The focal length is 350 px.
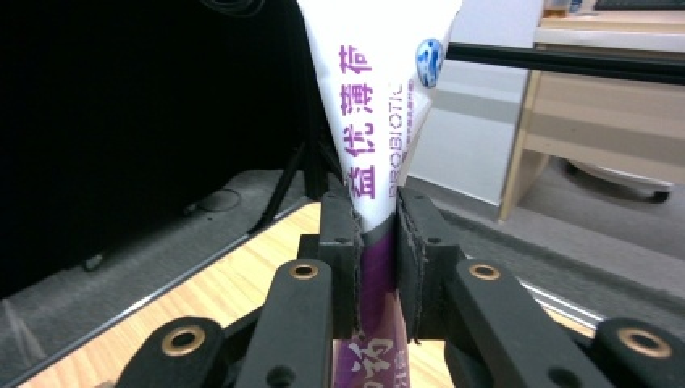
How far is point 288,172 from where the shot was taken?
145.3 cm

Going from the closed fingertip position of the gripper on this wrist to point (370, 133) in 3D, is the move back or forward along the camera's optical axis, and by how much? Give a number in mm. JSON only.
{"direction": "back", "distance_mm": 29}

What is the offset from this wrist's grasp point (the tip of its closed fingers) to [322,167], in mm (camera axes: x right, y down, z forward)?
(-92, -118, 1384)

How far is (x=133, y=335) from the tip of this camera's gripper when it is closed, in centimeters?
36.0

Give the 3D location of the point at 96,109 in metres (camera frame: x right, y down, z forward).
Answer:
(-0.798, -0.274, 1.131)

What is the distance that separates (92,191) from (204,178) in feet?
1.41

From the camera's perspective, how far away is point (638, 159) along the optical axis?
103.0 cm

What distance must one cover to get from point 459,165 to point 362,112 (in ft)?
4.68

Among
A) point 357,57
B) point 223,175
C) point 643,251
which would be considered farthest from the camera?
point 223,175

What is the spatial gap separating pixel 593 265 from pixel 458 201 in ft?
1.71

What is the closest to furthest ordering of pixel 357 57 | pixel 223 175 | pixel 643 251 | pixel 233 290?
1. pixel 357 57
2. pixel 233 290
3. pixel 643 251
4. pixel 223 175

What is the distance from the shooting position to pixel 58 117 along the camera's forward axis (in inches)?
41.91

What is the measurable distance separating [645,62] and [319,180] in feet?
3.60

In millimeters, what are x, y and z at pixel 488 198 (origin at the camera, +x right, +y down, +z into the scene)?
(587, 18, 1402)

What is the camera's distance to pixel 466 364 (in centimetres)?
6.6

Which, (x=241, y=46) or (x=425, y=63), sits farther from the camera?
(x=241, y=46)

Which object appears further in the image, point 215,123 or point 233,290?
point 215,123

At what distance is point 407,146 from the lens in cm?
8.6

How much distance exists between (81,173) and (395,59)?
1414 mm

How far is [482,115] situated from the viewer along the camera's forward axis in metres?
1.26

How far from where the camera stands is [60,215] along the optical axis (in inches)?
46.52

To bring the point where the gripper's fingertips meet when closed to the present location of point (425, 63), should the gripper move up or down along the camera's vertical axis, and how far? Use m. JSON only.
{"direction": "up", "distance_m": 0.037}

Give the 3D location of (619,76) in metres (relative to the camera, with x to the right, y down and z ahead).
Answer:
(0.579, -0.244, 0.727)

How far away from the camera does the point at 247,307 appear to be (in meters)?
0.38

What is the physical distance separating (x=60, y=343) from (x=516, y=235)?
1.59 m

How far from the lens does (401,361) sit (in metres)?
0.11
